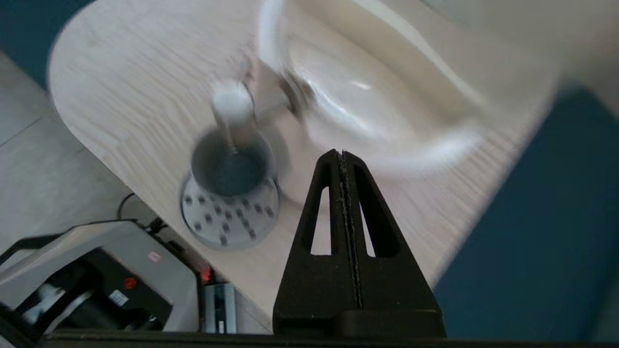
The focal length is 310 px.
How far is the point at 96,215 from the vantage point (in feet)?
3.533

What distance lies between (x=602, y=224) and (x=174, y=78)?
4.057ft

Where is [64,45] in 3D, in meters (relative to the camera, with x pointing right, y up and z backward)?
(-0.341, 0.179, -0.439)

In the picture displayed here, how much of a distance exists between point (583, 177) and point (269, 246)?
107.2 centimetres

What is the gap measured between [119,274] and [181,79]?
24.89 inches

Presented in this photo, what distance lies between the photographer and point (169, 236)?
961mm

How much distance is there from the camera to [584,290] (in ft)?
2.897

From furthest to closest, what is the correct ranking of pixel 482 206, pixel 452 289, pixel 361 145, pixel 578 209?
pixel 578 209 → pixel 452 289 → pixel 482 206 → pixel 361 145

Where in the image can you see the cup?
(231, 164)

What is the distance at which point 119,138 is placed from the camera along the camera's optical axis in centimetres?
42.7

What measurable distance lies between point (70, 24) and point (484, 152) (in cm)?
67.6

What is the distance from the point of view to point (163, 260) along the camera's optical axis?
859 mm

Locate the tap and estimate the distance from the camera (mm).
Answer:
(232, 103), 188 mm

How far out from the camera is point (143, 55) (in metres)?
0.461

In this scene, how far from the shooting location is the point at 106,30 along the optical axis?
0.456 m

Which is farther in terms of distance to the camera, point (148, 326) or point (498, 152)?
point (148, 326)

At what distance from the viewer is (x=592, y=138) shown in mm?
1022

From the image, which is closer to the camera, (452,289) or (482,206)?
(482,206)

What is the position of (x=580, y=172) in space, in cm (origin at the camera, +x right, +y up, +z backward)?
(85.8, 0.3, -97.7)
